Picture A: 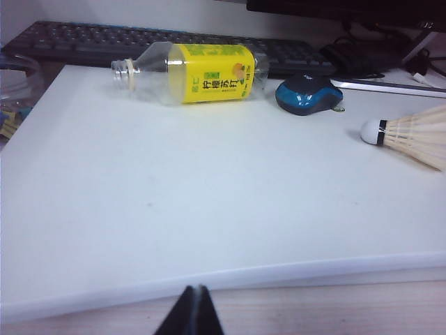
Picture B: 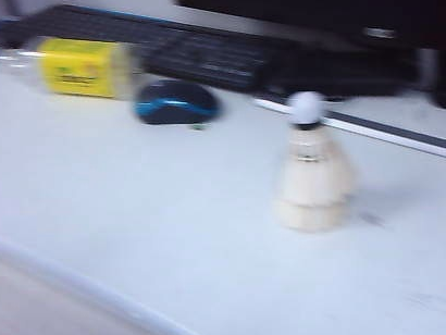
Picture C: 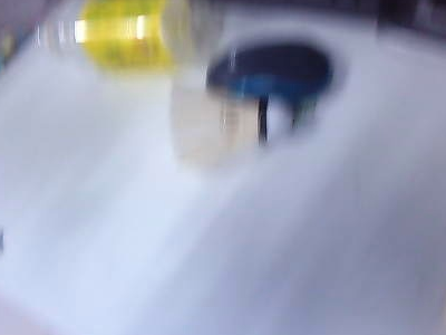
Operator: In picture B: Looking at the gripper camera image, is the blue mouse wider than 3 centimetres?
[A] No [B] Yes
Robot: [B] Yes
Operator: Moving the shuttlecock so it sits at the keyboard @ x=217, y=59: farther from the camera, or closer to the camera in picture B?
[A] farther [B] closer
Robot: [A] farther
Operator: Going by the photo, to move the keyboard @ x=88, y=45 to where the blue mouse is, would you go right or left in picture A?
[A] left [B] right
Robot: [B] right
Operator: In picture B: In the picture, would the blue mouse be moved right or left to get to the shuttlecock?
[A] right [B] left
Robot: [A] right
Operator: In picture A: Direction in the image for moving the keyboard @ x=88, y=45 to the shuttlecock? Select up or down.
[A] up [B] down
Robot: [B] down
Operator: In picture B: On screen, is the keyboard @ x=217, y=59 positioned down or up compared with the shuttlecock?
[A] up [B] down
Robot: [A] up
